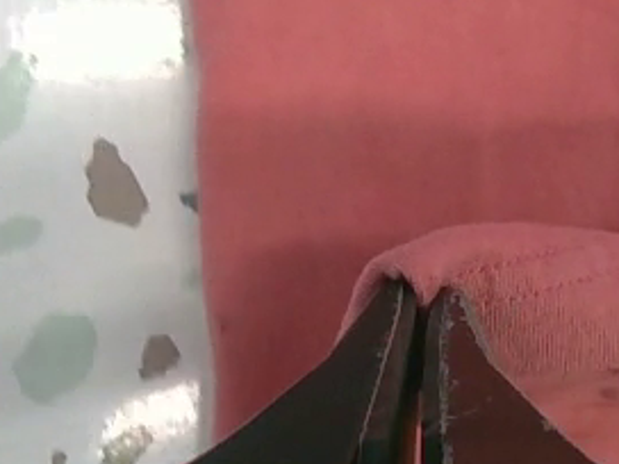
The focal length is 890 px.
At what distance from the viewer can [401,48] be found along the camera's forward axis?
0.223 m

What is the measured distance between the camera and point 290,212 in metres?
0.221

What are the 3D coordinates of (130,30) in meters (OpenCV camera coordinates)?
(-0.041, -0.047, 0.214)

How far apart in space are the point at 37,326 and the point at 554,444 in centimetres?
15.7

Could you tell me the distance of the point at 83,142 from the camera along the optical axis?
0.214 m

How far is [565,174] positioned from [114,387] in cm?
12.6

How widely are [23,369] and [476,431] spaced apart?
0.500ft

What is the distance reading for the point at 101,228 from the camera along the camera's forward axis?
0.217m

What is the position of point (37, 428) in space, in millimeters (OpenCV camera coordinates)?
(-60, 44, 218)

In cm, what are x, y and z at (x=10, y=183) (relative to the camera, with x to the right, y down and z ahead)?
(-6.5, -1.1, 21.1)

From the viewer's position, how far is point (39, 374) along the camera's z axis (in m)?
0.217

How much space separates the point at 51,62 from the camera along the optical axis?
8.28 inches

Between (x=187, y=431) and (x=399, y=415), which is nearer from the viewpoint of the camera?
(x=399, y=415)

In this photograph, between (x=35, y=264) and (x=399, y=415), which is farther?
(x=35, y=264)

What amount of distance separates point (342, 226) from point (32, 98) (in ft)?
0.251

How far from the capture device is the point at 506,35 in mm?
229

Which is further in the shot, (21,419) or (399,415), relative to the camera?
(21,419)

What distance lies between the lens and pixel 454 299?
13.4cm

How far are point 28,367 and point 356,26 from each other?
10.9 cm

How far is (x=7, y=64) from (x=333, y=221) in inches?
3.21

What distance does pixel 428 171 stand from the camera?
228mm
